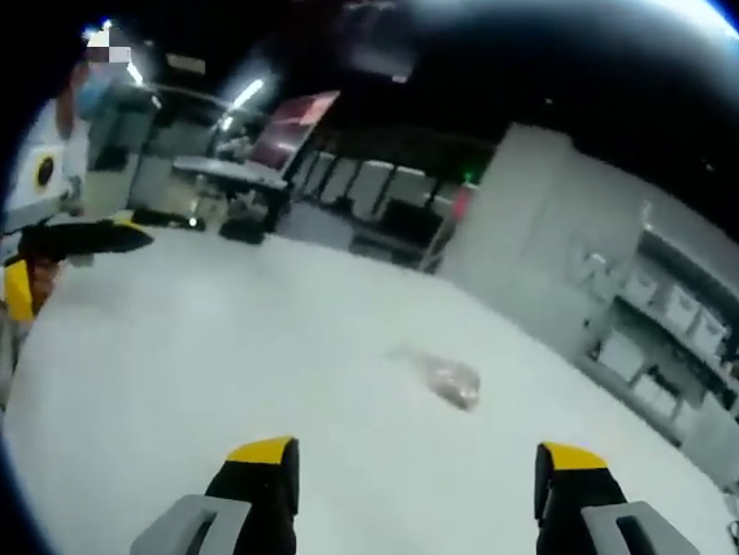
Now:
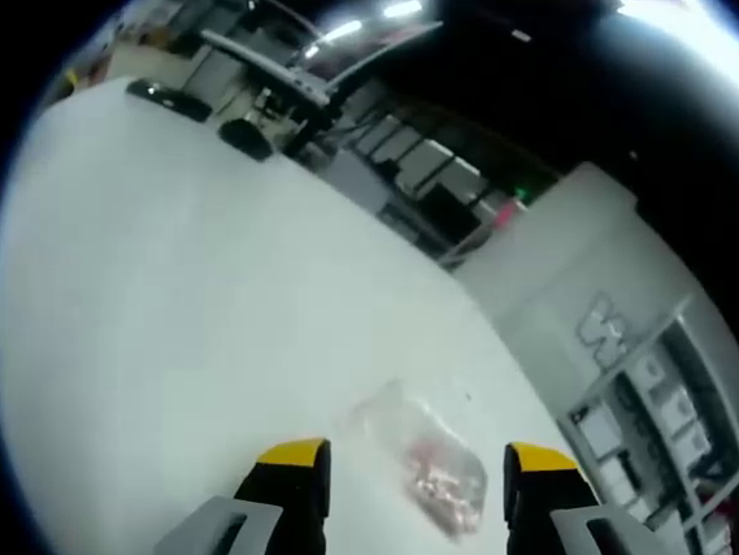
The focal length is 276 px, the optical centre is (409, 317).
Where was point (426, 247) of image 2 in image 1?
[403, 260]
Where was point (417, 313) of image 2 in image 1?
[406, 307]
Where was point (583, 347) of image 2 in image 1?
[577, 289]
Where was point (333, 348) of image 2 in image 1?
[360, 335]
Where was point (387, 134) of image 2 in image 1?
[326, 171]
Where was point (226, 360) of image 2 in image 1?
[313, 348]
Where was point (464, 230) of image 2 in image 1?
[430, 231]
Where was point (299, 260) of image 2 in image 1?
[320, 298]
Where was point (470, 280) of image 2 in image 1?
[452, 271]
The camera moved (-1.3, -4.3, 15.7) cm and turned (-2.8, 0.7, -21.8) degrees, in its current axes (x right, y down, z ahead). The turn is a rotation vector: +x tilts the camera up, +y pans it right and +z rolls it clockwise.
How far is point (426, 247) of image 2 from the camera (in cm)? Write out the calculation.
Same point in image 1: (403, 260)
Lens distortion: small
Without the rotation = (403, 260) rotated by (2.8, -0.7, 21.8) degrees = (424, 247)
Parallax in x = 424 - 426 = -2 px, too small to triangulate
Estimated depth ≈ 259.8 cm
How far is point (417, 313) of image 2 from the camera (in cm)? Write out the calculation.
Same point in image 1: (406, 307)
Lens distortion: small
Without the rotation = (406, 307) rotated by (2.8, -0.7, 21.8) degrees = (409, 293)
Parallax in y = 293 - 313 = -20 px
Pixels from centre = 293 - 317 = -24 px
Depth = (focal length × move down - pixels from centre × move ahead) / parallax = (276 × (-4.3) - (-24) × 15.7) / (-20) = (-1186.8 - (-376.8)) / (-20) = -810 / (-20) = 40.5 cm
